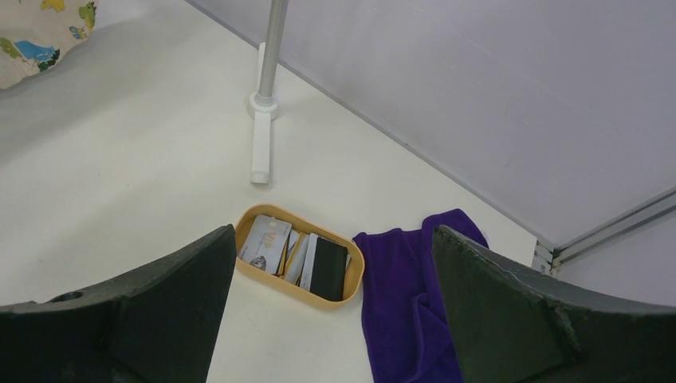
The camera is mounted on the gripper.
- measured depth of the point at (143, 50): 26 inches.
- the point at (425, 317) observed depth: 19 inches.
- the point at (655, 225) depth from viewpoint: 22 inches.
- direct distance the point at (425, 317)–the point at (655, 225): 17 inches.
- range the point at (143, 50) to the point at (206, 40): 5 inches.
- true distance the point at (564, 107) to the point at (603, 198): 8 inches.
